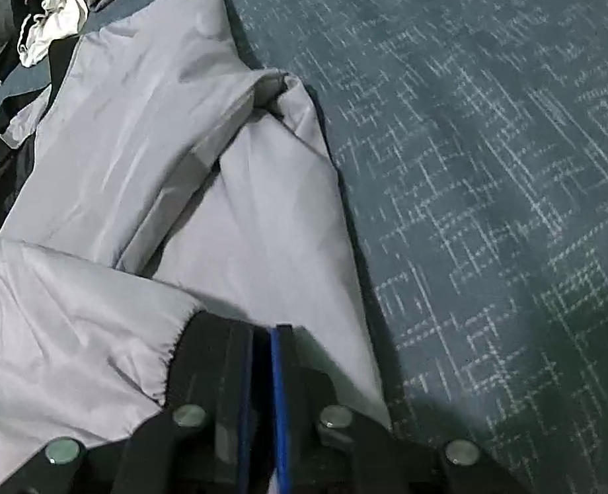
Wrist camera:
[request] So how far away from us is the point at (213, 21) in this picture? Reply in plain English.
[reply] The depth of the point at (213, 21) is 0.242 meters.
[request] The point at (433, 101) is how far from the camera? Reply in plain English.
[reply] The estimated depth of the point at (433, 101) from the camera is 0.166 meters.
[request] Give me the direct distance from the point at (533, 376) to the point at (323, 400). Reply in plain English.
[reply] In the real scene, the point at (533, 376) and the point at (323, 400) are separated by 0.066 meters, point to point.
